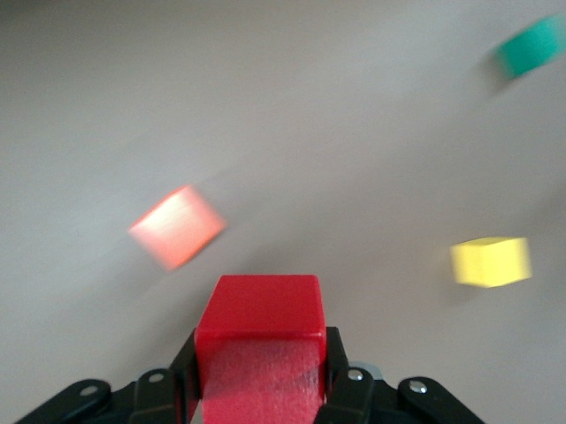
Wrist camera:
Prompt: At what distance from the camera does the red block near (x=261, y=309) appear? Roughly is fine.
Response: roughly 0.14 meters

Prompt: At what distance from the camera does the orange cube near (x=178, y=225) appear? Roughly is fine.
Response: roughly 0.30 meters

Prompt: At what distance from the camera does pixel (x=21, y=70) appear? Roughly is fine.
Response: roughly 0.30 meters

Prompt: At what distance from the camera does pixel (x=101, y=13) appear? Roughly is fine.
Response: roughly 0.32 meters

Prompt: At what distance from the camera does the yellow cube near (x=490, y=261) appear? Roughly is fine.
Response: roughly 0.39 meters

